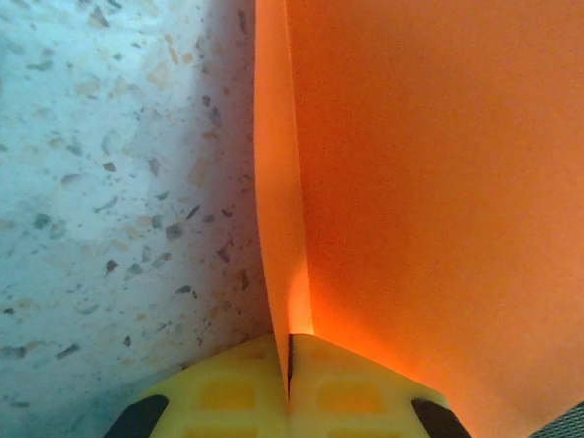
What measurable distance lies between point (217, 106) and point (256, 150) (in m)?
0.011

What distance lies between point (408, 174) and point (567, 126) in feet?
0.091

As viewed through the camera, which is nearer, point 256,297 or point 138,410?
point 138,410

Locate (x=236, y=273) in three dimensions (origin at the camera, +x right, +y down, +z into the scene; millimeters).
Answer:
(-12, 11, 80)

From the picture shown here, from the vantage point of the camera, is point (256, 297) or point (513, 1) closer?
point (513, 1)

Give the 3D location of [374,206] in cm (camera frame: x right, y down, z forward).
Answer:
(1.7, -0.3, 8.1)

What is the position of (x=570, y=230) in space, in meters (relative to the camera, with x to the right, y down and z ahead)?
(0.053, 0.002, 0.073)

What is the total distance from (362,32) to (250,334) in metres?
0.066

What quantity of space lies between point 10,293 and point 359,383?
0.057 meters

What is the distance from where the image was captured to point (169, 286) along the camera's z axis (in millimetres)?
69

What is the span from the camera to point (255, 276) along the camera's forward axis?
8.4 centimetres

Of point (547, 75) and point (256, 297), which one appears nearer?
point (547, 75)

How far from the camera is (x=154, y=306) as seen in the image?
0.068m

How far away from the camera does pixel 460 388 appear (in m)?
0.092

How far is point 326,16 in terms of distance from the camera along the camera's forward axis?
0.230ft

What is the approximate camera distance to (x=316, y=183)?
0.082 metres

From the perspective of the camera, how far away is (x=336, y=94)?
0.075 meters

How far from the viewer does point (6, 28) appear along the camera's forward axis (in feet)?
0.146

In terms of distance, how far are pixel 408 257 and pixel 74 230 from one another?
0.209 ft

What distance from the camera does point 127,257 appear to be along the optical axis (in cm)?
6.2
